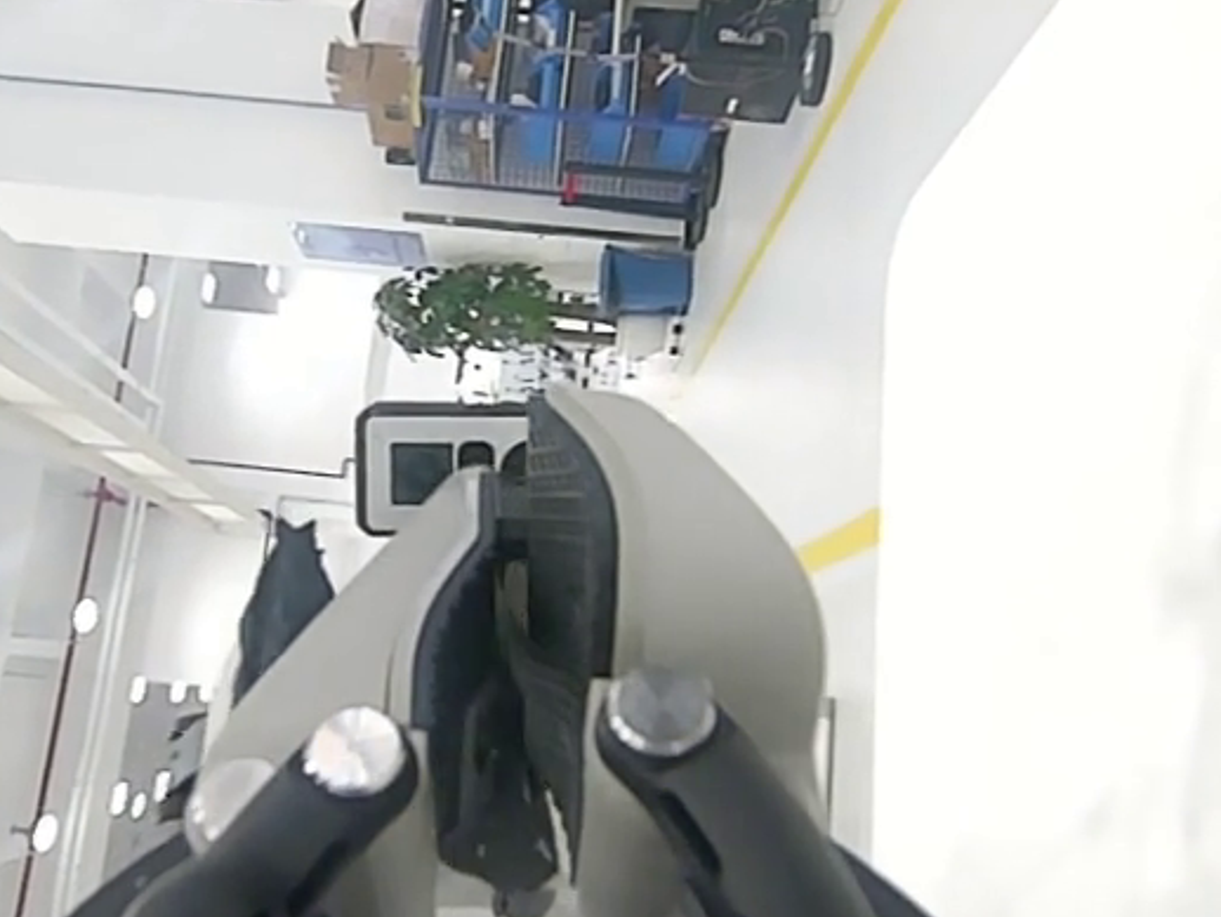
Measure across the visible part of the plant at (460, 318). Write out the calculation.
Actual size ≈ 107.2 cm
Edge pixels: (381, 325), (560, 311)
Size in the image = √((560 - 381)² + (325 - 311)²) = 180 px
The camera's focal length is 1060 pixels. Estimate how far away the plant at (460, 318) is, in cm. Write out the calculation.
Depth = focal length · actual size / size in the image = 1060 · 107.2 / 180 = 631.3 cm
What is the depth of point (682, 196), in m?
5.33
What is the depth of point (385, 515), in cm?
27.3
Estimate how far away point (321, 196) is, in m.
5.59
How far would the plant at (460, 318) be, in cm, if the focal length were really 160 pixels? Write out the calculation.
Depth = focal length · actual size / size in the image = 160 · 107.2 / 180 = 95.3 cm
